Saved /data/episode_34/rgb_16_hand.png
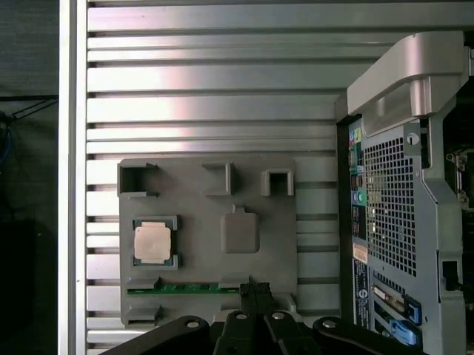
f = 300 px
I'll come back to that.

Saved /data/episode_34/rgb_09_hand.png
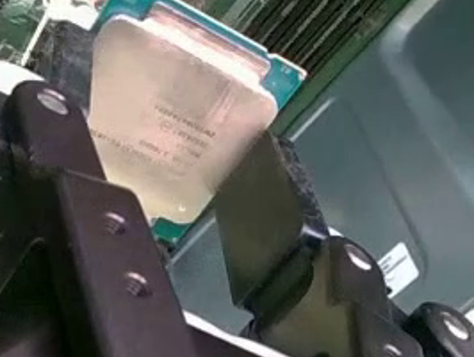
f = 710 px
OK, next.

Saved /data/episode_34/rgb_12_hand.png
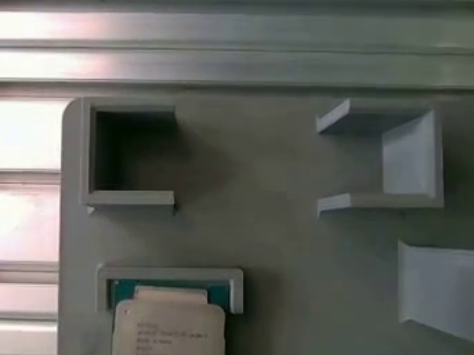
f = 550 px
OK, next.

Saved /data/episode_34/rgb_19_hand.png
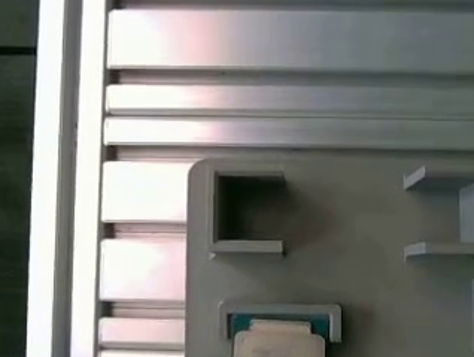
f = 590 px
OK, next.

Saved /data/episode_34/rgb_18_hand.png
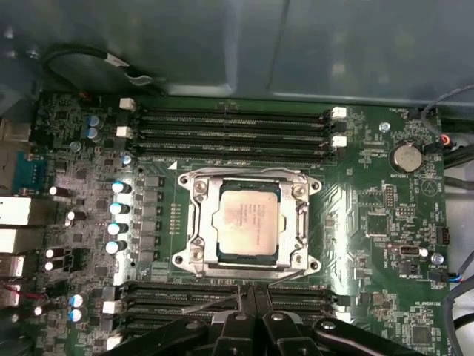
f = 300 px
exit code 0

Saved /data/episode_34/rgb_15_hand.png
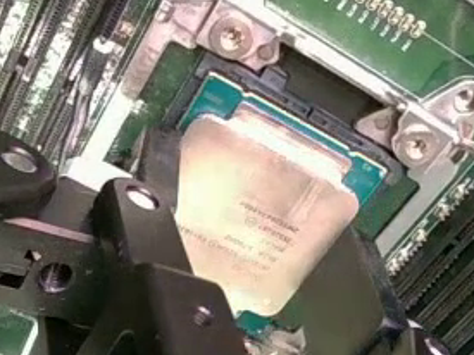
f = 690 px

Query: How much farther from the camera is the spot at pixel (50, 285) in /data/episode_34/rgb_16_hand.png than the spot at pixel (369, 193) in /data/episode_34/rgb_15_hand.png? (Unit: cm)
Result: 104.5 centimeters
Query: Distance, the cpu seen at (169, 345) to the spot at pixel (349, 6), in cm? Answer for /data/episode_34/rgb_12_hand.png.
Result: 16.6 centimeters
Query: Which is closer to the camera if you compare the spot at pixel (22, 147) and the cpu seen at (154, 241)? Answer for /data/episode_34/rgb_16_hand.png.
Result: the cpu seen at (154, 241)
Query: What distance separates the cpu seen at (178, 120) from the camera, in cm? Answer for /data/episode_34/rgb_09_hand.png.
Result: 15.0 centimeters
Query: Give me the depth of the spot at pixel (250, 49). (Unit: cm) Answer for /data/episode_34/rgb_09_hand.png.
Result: 14.7 centimeters
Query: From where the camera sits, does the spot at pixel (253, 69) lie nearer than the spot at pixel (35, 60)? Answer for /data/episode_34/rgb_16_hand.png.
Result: yes
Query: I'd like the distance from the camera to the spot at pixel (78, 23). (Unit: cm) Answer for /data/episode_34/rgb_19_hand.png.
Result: 32.5 centimeters
